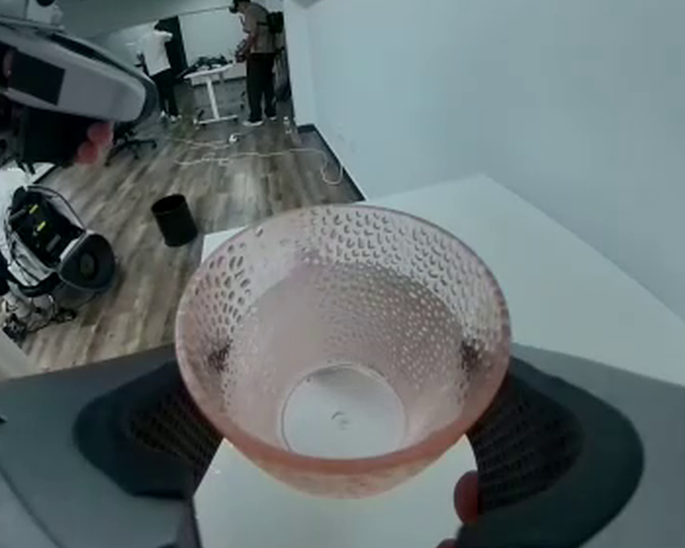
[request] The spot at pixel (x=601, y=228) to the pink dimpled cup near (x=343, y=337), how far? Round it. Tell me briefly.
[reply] roughly 0.54 metres
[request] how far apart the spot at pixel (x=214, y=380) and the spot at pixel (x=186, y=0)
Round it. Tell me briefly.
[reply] approx 5.88 metres
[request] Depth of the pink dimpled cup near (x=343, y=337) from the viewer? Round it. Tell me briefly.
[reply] About 0.11 metres from the camera.
